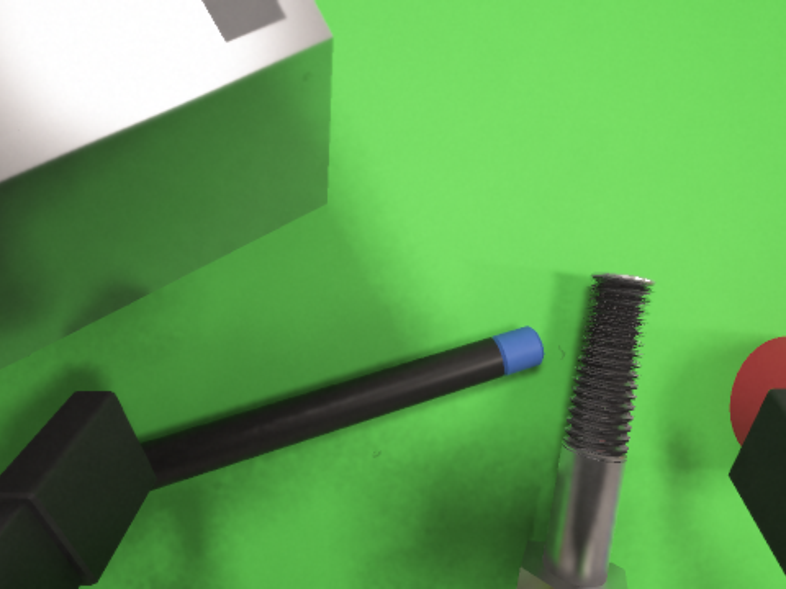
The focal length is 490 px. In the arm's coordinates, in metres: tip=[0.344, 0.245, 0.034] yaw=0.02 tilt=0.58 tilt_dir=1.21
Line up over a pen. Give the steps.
Pen: at (338, 406)
Where the gripper would land: (418, 401)
Gap right in the image ~ -0.018 m
Gap up in the image ~ 0.000 m
Image right, in the arm's axes = (cos(yaw), sin(yaw)) = (cos(0.02), sin(0.02)) = (1.000, 0.020)
Image up, in the arm's axes = (-sin(yaw), cos(yaw)) = (-0.020, 1.000)
Move = gap right * image right + gap up * image up = -0.018 * (1.000, 0.020) + 0.000 * (-0.020, 1.000) = (-0.018, 0.000) m
Target = tip + move = (0.344, 0.245) + (-0.018, 0.000) = (0.326, 0.245) m
Length of the move = sqrt((-0.018)**2 + 0.000**2) = 0.018 m
Already lined up (within 0.02 m)? 0.018 < 0.02, so yes
